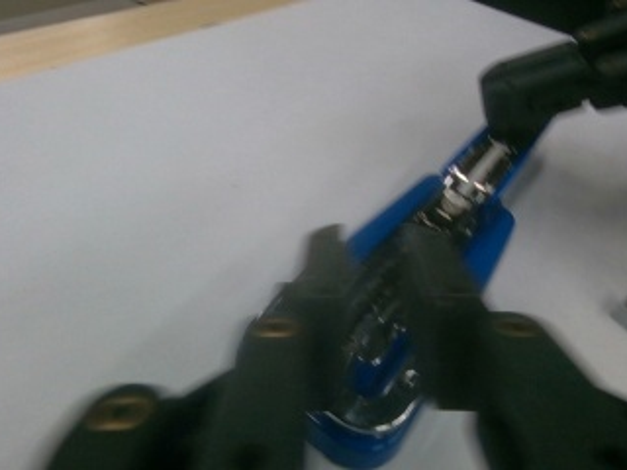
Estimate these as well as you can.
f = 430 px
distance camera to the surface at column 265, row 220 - 18.5cm
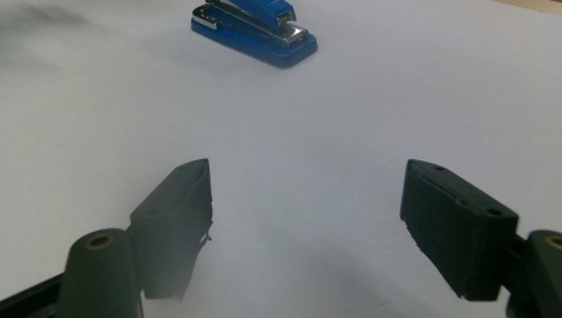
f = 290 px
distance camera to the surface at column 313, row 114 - 20.2cm
